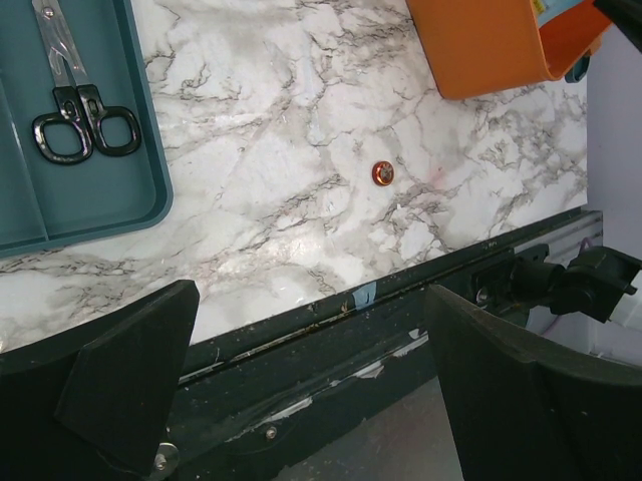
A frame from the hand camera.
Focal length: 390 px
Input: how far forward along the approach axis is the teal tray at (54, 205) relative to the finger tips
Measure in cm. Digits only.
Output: 10.1
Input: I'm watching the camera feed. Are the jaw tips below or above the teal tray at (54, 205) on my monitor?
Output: below
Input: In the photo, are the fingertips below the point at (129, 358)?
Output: no
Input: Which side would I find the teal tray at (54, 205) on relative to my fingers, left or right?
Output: left
